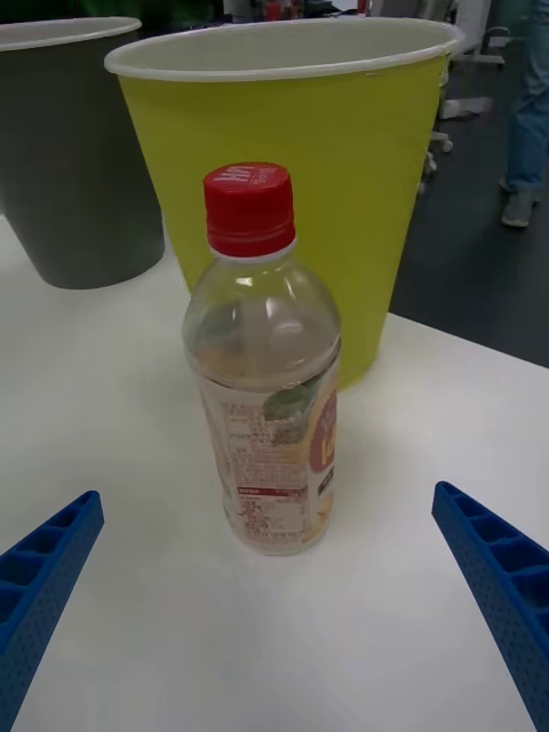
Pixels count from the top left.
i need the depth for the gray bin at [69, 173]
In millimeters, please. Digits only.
415
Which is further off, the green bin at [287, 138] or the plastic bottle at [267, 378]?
green bin
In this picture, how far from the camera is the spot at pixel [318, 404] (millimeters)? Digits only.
192
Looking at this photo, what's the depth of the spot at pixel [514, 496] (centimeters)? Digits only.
28.6
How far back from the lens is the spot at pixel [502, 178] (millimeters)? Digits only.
2312
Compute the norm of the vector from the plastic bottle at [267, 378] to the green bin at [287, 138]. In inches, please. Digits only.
4.8
